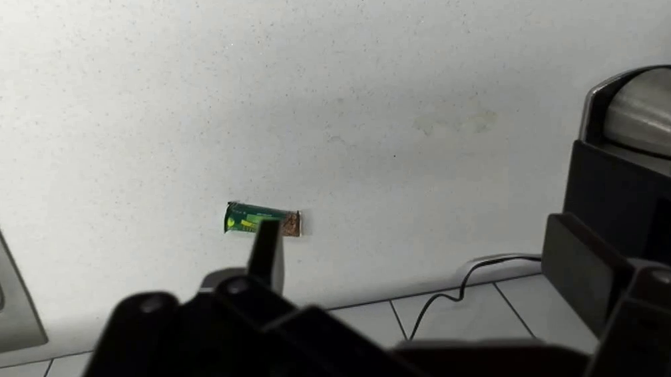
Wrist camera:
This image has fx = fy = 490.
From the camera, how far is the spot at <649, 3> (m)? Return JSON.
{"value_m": 0.74}
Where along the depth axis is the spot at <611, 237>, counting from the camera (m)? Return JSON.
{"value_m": 0.78}
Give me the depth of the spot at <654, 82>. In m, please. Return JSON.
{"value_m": 0.75}
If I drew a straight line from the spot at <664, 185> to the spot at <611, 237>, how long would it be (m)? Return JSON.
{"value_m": 0.14}
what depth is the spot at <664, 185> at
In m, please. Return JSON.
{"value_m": 0.66}
